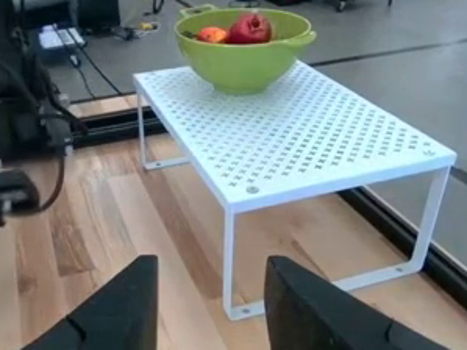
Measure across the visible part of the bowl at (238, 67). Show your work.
Actual size: about 12.4 cm
Edge pixels: (180, 47), (297, 55)
Size in the image = sqrt((297 - 180)^2 + (55 - 47)^2) = 117 px
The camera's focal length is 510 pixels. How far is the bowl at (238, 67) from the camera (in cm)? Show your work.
Depth = focal length * actual size / size in the image = 510 * 12.4 / 117 = 54.1 cm
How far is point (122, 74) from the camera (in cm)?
333.2
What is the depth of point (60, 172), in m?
0.706
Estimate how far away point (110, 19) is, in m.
4.115
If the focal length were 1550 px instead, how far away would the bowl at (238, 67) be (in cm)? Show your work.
Depth = focal length * actual size / size in the image = 1550 * 12.4 / 117 = 164.3 cm
